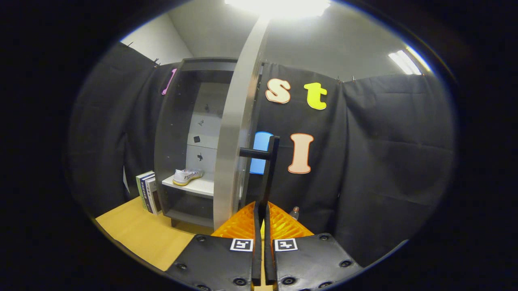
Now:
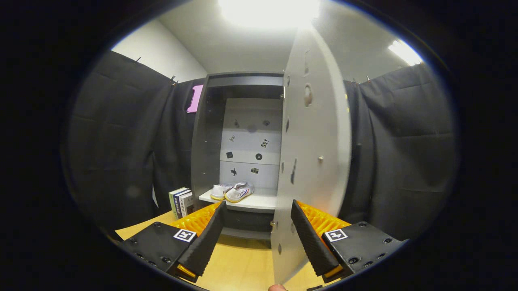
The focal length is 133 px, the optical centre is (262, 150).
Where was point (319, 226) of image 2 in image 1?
on the gripper
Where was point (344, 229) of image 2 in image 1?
on the gripper
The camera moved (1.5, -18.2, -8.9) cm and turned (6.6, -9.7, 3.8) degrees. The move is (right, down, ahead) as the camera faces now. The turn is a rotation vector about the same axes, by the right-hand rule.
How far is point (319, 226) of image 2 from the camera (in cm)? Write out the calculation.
In image 1: it moves with the camera, so can't triangulate
Estimated depth ≈ 8.9 cm
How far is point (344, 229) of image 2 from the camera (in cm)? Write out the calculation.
In image 1: it moves with the camera, so can't triangulate
Estimated depth ≈ 6.8 cm
